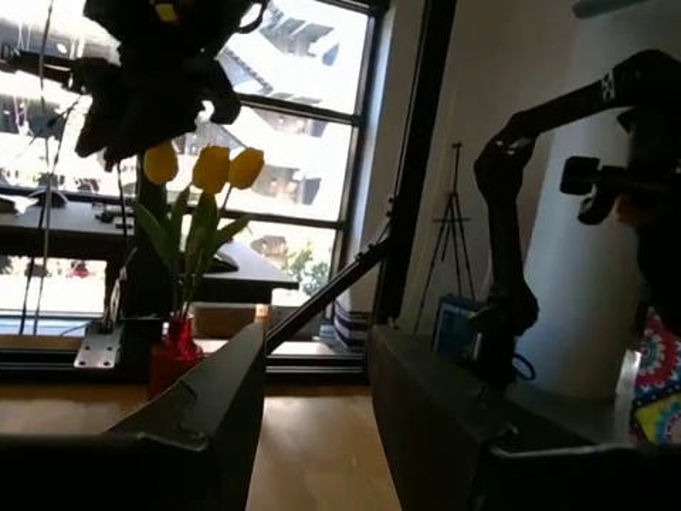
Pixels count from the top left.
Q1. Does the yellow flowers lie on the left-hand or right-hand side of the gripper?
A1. left

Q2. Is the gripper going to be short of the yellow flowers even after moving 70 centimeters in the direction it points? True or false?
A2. false

